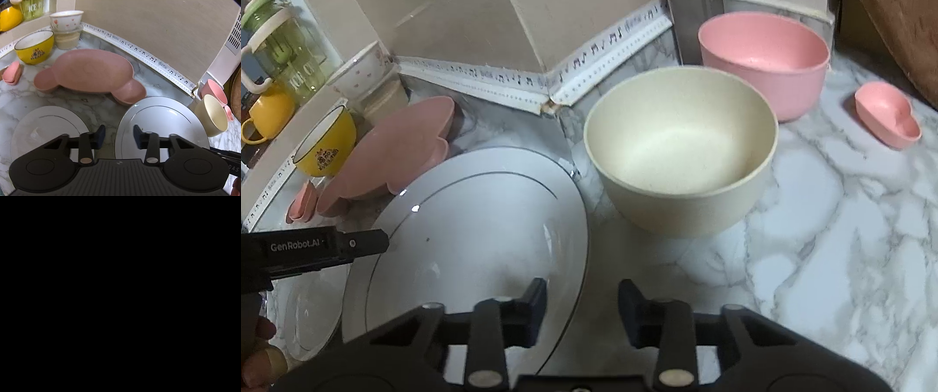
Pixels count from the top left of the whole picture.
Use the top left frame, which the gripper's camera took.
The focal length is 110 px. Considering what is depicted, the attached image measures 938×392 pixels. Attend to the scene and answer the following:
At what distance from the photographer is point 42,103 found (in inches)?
7.74

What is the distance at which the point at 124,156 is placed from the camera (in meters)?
0.147

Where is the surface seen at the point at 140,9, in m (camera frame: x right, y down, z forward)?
(0.049, -0.208, 0.193)

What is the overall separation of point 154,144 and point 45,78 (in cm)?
24.3

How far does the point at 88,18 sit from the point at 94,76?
0.230 m

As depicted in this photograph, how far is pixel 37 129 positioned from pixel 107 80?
18.9 centimetres

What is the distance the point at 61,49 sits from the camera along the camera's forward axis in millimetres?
322

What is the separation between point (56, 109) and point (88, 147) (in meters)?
0.145

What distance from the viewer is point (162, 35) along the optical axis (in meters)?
0.203

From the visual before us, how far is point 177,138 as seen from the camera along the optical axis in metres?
0.085

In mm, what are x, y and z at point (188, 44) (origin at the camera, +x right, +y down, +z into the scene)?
(142, -114, 176)

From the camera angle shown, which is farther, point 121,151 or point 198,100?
point 198,100

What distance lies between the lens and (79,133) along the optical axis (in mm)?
173

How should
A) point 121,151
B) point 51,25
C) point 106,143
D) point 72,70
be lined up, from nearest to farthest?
point 121,151
point 106,143
point 72,70
point 51,25

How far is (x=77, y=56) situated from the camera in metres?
0.277

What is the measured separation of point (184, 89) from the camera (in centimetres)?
22.5

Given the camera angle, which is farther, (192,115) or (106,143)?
(192,115)
